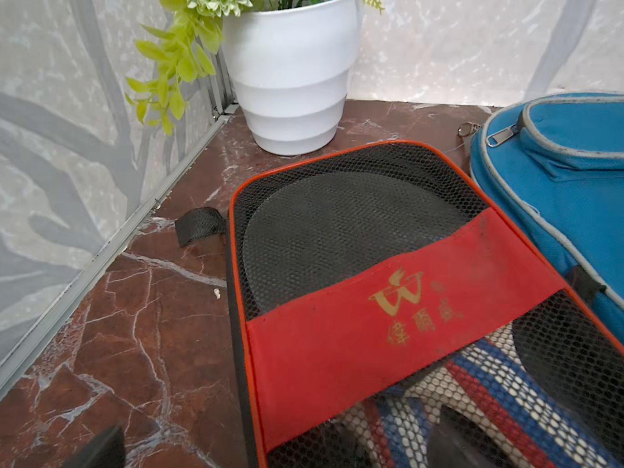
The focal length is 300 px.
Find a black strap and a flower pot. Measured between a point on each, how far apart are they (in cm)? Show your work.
Black strap: at (202, 223), depth ≈ 23.4 cm
Flower pot: at (290, 51), depth ≈ 22.6 cm
Gap across the image ≈ 13.6 cm
Depth gap = 23.4 - 22.6 = 0.8 cm
Straight-line distance = √(gap across the image² + depth gap²) = √(13.6² + 0.8²) = 13.6 cm
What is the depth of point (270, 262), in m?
0.186
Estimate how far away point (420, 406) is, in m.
0.133
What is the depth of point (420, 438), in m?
0.127
